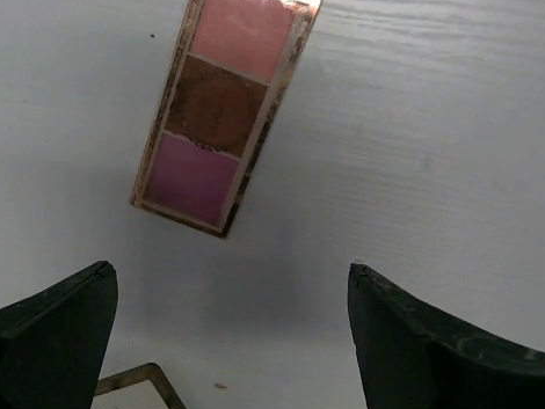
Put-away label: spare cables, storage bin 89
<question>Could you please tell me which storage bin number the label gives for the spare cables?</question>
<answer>The spare cables go in storage bin 89.</answer>
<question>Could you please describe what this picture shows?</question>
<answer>A slim makeup palette with pink, brown and purple pans lies on a pale surface, with two black gripper fingers at the lower edges and the corner of a brown-rimmed object at the bottom left.</answer>
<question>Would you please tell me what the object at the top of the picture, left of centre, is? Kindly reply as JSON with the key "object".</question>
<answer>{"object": "makeup palette"}</answer>
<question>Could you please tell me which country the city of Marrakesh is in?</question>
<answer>Morocco</answer>
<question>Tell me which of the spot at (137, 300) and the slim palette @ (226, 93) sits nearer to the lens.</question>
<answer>The nearer one is the slim palette @ (226, 93).</answer>
